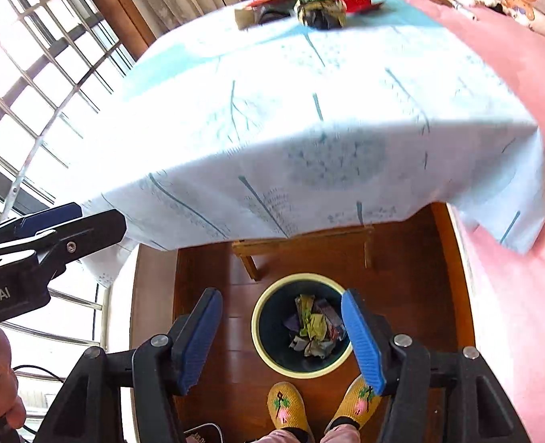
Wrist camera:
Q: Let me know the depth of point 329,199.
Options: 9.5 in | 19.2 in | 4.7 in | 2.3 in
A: 9.5 in
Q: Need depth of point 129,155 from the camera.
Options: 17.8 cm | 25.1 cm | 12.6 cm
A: 25.1 cm
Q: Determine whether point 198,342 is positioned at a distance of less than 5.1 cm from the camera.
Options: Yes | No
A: No
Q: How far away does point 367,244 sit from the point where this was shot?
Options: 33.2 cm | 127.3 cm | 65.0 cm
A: 65.0 cm
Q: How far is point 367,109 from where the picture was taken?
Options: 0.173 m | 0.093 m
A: 0.173 m
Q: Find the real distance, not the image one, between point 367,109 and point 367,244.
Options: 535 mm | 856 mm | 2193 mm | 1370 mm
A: 535 mm
